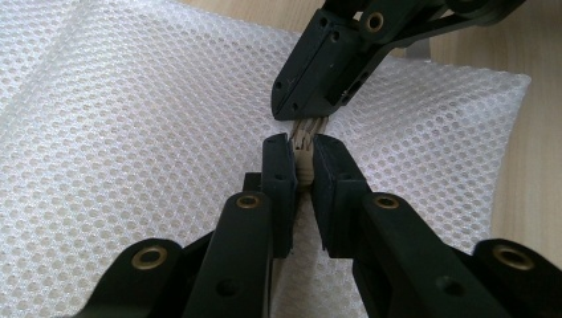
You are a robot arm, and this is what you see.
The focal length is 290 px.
the point at (286, 52) camera distance = 137 mm
the point at (518, 100) range from camera = 138 mm
the point at (306, 247) distance to camera = 106 mm
real distance the point at (518, 100) to the point at (19, 206) = 218 mm
